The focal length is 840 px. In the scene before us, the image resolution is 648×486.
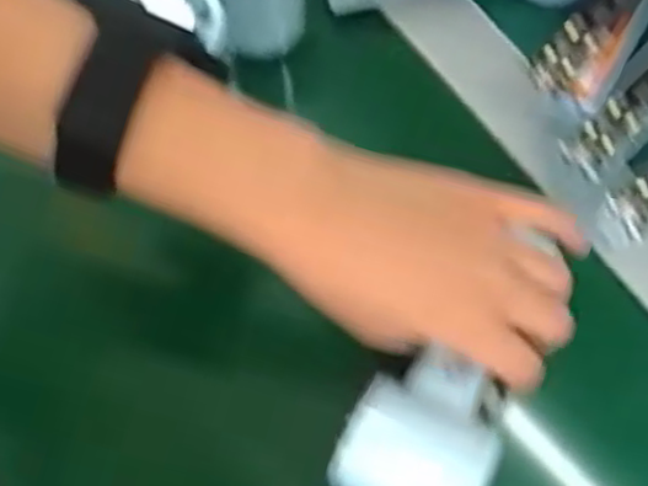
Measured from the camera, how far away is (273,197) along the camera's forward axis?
0.940 feet

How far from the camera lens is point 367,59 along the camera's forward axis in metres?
0.468

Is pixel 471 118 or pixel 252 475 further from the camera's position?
pixel 252 475

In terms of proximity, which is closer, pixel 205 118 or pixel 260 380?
pixel 205 118

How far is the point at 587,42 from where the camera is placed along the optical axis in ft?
1.377

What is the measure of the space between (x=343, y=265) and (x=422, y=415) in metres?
0.089

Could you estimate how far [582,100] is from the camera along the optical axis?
41.3cm

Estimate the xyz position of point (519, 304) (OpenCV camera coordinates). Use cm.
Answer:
(7.9, 2.5, 33.5)

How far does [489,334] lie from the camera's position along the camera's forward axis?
0.335 meters

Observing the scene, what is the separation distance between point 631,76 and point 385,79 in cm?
12.7

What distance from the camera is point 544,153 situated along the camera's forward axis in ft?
1.510

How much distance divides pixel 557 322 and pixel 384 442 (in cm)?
8.8

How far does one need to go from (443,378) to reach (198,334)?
22.6 centimetres

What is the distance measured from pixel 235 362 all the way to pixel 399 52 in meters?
0.223

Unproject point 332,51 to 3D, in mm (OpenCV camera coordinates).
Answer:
(5, -103, 469)

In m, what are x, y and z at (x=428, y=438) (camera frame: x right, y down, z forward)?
(0.044, 0.082, 0.342)

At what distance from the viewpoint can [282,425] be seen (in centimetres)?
73.0

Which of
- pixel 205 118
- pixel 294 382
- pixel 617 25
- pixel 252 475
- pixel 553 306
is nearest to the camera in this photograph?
pixel 205 118

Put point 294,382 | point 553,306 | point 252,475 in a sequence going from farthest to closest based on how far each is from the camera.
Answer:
point 252,475 → point 294,382 → point 553,306

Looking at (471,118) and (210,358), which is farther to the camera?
(210,358)

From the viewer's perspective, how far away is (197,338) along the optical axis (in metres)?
0.547

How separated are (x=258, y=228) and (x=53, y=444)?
486mm

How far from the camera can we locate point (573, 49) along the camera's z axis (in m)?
0.419
